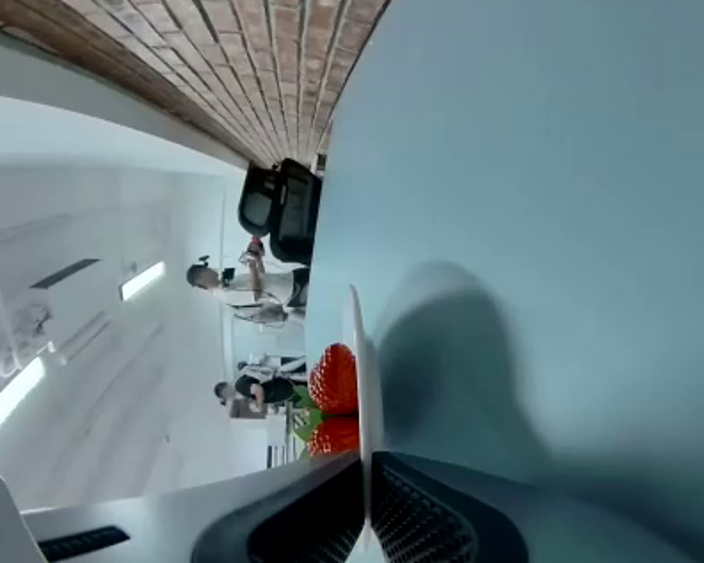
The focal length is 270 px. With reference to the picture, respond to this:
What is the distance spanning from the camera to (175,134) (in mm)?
1023

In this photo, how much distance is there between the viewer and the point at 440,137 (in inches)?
5.72

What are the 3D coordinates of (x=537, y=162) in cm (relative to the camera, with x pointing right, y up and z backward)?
(6.1, 4.2, -7.7)

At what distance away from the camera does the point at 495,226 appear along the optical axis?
0.10 m

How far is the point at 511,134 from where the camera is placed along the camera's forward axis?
0.09 m

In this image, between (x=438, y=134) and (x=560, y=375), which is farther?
(x=438, y=134)

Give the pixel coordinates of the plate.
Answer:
(356, 347)

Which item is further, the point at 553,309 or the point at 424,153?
the point at 424,153

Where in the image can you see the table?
[653, 183]

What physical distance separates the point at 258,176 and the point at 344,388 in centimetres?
113.5

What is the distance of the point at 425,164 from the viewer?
160 millimetres

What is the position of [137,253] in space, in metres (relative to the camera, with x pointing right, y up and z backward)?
(-3.069, 0.488, -3.343)

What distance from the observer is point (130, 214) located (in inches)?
119.25

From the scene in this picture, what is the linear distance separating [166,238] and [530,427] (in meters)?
5.36

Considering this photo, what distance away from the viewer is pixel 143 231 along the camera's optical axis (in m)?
3.43

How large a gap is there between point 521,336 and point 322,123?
3.901 feet

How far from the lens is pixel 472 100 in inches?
4.53

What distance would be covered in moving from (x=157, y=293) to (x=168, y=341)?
39.92 inches

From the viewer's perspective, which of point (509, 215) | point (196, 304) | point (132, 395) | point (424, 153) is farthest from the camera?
point (196, 304)
